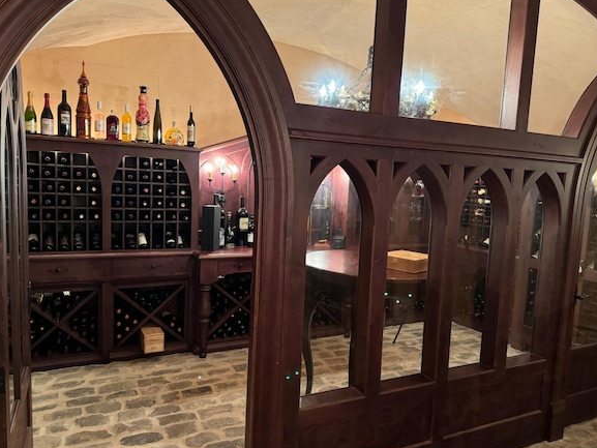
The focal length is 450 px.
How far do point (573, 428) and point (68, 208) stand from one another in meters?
4.22

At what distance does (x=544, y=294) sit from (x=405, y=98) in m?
1.59

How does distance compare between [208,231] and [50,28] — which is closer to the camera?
[50,28]

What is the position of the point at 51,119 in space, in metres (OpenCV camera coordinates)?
(-2.08, -0.88, 3.81)

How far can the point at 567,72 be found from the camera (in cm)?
363

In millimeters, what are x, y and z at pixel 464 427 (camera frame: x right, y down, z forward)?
(976, 1201, 2606)

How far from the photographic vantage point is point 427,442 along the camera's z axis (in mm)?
2476

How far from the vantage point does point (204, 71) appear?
492 centimetres

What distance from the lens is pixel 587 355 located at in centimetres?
314

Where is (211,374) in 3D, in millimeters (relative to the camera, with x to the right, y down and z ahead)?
(-734, 1269, 3790)

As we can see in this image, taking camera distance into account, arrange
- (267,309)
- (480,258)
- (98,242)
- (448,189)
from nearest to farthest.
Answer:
(267,309) → (448,189) → (98,242) → (480,258)

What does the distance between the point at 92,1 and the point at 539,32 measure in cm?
320

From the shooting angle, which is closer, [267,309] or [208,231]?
[267,309]

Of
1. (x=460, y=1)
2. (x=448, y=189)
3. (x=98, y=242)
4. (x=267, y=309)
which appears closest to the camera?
(x=267, y=309)

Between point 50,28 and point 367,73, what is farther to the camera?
point 50,28

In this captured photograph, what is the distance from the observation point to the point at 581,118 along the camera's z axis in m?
2.77

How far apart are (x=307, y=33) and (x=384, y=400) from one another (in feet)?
9.16

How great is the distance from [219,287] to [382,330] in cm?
237

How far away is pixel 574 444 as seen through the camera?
113 inches

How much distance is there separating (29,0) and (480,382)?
110 inches

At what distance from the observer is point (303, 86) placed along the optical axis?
2.46 m

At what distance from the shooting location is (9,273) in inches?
78.3

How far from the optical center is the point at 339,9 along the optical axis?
341cm
